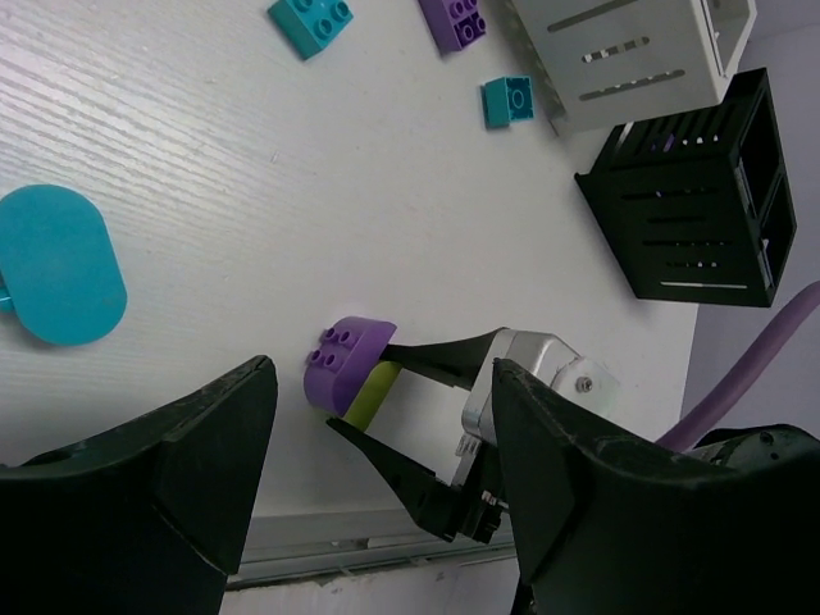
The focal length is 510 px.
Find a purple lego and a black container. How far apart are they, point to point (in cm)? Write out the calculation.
Purple lego: pixel (340, 365), depth ≈ 28.5 cm
Black container: pixel (687, 192), depth ≈ 42.2 cm
Gap across the image ≈ 30.6 cm
Depth gap = 42.2 − 28.5 = 13.7 cm
Total distance = √(gap across the image² + depth gap²) = √(30.6² + 13.7²) = 33.5 cm
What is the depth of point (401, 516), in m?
0.368
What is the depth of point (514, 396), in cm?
11.8
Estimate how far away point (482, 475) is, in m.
0.216
